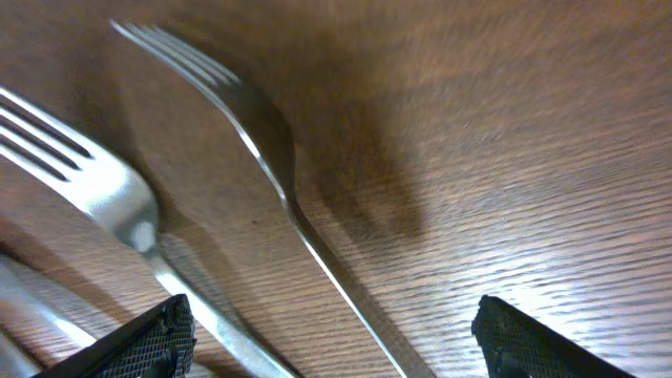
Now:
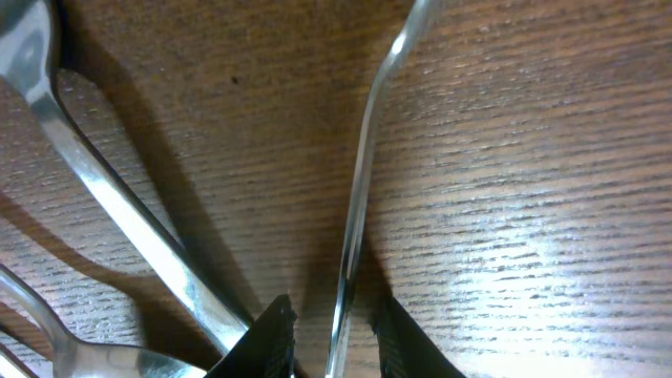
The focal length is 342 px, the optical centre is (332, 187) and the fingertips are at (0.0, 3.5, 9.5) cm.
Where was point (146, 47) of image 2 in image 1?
[199, 206]
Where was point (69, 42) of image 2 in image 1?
[162, 213]
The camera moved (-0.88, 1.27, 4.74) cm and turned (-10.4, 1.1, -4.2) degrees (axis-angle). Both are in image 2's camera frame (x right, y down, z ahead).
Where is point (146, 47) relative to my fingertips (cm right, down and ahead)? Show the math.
Match in image 1: (199, 206)
Lens distortion: small
With the camera's turn undone = (199, 206) rotated by (10.4, -1.1, 4.2) degrees = (191, 133)
Parallax in y = 133 - 47 = 86 px
Pixels from centre = 133 - 187 = -54 px
Depth = (focal length * move down - pixels from centre * move ahead) / parallax = (342 * 1.27 - (-54) * 4.74) / 86 = (434.34 - (-255.96)) / 86 = 690.3 / 86 = 8.0 cm
Right of the camera = (x - centre x) * depth / focal length = (146 - 332) * 8.0 / 342 = -4.4 cm
Down from the camera = (y - centre y) * depth / focal length = (47 - 187) * 8.0 / 342 = -3.3 cm
From the fingertips = (right, down, depth) - fingertips = (-4.4, -3.3, 8.0) - (0.0, 3.5, 9.5) = (-4.4, -6.8, -1.5) cm
If I closed now, would that point be between the fingertips? no
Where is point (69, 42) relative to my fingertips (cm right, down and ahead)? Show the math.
Match in image 1: (162, 213)
Lens distortion: small
With the camera's turn undone = (162, 213) rotated by (10.4, -1.1, 4.2) degrees = (153, 138)
Parallax in y = 138 - 42 = 96 px
Pixels from centre = 138 - 187 = -49 px
Depth = (focal length * move down - pixels from centre * move ahead) / parallax = (342 * 1.27 - (-49) * 4.74) / 96 = (434.34 - (-232.26)) / 96 = 666.6 / 96 = 6.9 cm
Right of the camera = (x - centre x) * depth / focal length = (69 - 332) * 6.9 / 342 = -5.3 cm
Down from the camera = (y - centre y) * depth / focal length = (42 - 187) * 6.9 / 342 = -2.9 cm
From the fingertips = (right, down, depth) - fingertips = (-5.3, -2.9, 6.9) - (0.0, 3.5, 9.5) = (-5.3, -6.4, -2.6) cm
If I closed now, would that point be between the fingertips? no
